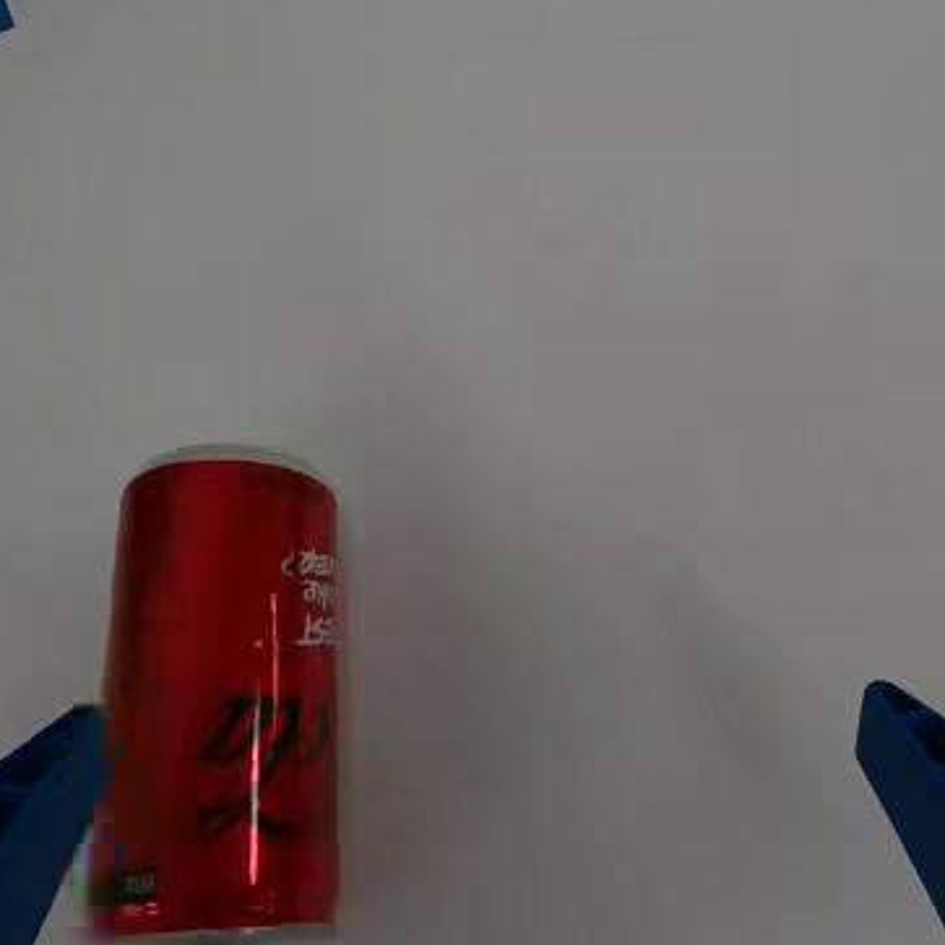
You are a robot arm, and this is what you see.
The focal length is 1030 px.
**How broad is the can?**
5.0cm

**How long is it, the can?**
10.0cm

